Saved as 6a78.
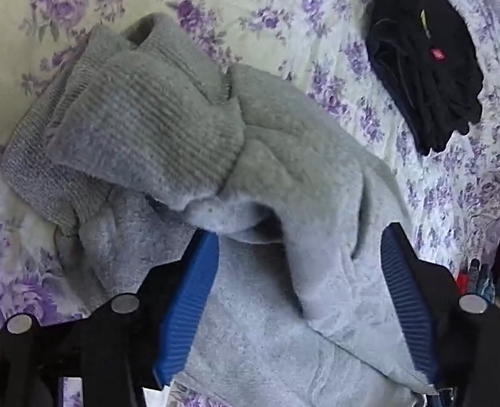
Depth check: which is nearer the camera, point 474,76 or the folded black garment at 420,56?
Between point 474,76 and the folded black garment at 420,56, the lens is nearest to the folded black garment at 420,56.
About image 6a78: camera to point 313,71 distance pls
The camera sees point 313,71 at a depth of 323 millimetres.
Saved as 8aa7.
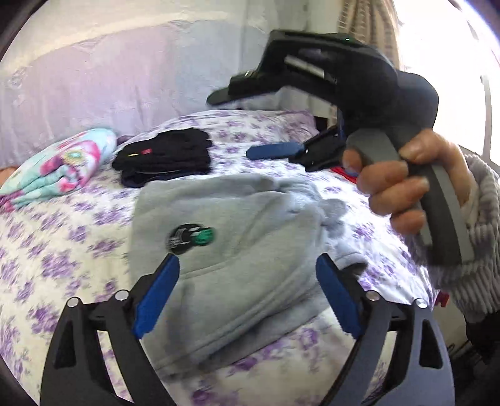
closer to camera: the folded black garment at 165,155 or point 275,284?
Comparing the folded black garment at 165,155 with point 275,284, the nearer to the camera is point 275,284.
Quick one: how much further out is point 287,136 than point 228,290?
In this image, point 287,136 is behind point 228,290 by roughly 723 millimetres.
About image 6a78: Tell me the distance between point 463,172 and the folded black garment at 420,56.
The actual distance between point 463,172 and the folded black garment at 420,56 is close to 515 millimetres.
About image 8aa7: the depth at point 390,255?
The estimated depth of point 390,255 from the camera is 232 millimetres.
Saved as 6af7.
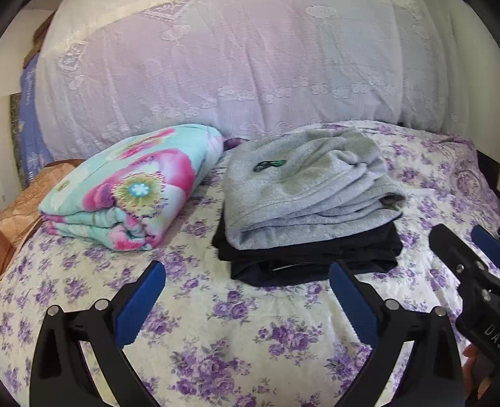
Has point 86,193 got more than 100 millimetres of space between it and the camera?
Yep
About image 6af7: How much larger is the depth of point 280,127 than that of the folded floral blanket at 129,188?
From the viewpoint, point 280,127 is farther than the folded floral blanket at 129,188 by approximately 305 millimetres.
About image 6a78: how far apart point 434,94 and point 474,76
From point 434,94 to point 474,76 it is 153 millimetres.
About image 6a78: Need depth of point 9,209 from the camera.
Point 9,209 is at a depth of 136 millimetres.
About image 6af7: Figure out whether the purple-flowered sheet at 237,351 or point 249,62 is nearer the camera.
Of point 249,62 and the purple-flowered sheet at 237,351, nearest the camera position is the purple-flowered sheet at 237,351.
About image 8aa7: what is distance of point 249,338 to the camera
Relative to the camera, point 249,338 sits at a depth of 131 millimetres.
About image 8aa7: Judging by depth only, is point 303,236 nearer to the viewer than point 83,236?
Yep
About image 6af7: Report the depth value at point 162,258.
From where the picture was taken, point 162,258 is about 274 millimetres away.
